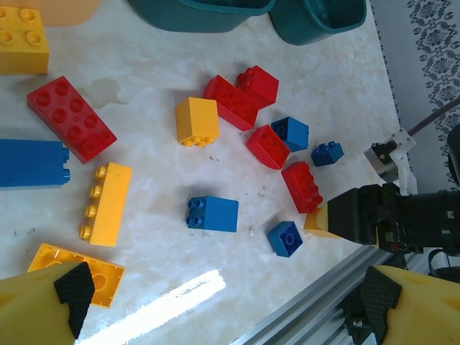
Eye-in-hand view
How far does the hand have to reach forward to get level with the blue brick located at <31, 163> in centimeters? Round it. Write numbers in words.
Ten centimetres

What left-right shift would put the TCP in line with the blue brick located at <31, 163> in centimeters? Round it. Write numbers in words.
Left: thirteen centimetres

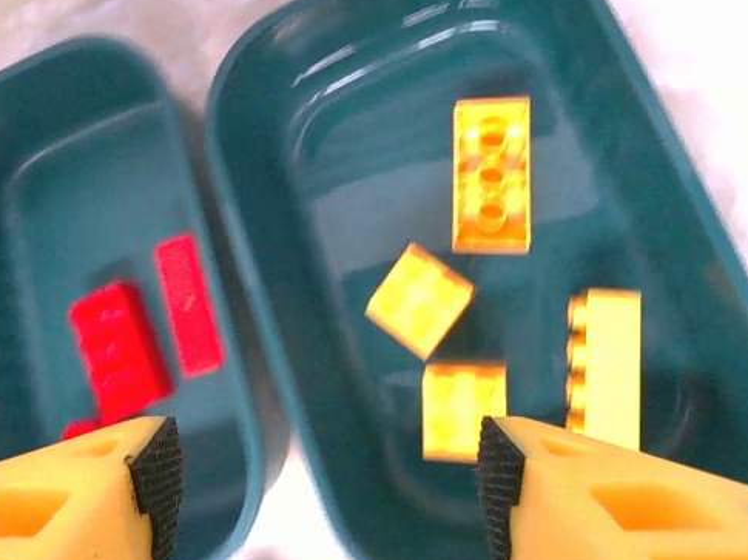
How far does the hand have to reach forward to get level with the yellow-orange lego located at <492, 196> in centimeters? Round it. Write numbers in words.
Seventeen centimetres

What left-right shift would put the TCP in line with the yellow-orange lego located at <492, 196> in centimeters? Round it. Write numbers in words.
Right: seven centimetres

